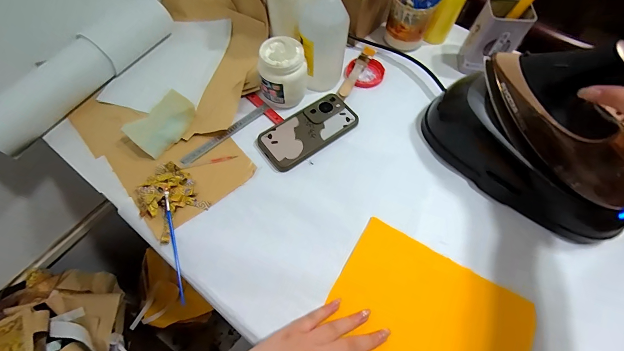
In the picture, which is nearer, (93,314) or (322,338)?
(322,338)

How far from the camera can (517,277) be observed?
0.385m

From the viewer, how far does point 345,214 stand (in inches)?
16.86

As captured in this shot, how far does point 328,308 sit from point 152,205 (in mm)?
272

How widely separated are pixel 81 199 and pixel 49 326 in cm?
28.2

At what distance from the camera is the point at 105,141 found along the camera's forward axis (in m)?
0.469

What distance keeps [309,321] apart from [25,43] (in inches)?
19.78

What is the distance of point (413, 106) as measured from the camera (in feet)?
1.678

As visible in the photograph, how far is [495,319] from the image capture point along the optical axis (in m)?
0.356

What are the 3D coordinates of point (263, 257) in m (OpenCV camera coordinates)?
(-0.065, 0.110, 0.393)

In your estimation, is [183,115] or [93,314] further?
[93,314]

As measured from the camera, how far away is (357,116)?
0.498m

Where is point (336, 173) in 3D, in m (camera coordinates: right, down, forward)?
(0.038, -0.003, 0.457)

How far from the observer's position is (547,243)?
411 mm

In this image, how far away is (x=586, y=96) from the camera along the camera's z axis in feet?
1.055

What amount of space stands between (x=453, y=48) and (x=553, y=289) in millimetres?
458

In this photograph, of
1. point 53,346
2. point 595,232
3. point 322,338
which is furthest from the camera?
point 53,346

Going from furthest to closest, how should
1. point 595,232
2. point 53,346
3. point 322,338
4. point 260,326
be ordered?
1. point 53,346
2. point 595,232
3. point 260,326
4. point 322,338

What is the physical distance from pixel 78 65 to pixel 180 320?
59.9cm

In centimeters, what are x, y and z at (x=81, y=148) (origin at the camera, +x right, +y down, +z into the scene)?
(-40.0, -4.6, 50.7)

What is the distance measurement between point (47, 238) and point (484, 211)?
91.2 centimetres

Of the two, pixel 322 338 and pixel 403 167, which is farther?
pixel 403 167

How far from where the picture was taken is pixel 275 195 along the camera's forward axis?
0.436m
